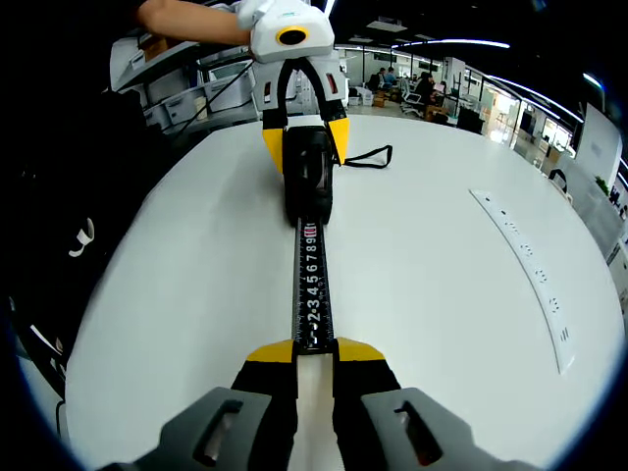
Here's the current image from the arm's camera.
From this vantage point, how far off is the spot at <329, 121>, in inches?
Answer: I'd estimate 7.1 inches.
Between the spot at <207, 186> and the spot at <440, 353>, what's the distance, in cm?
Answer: Close to 35.0 centimeters.
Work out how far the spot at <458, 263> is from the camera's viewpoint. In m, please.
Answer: I'd say 0.165 meters.
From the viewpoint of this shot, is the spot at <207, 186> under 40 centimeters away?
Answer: yes
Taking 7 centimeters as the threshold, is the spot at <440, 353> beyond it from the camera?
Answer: yes
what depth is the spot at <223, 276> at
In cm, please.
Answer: 16.9 centimeters or so.
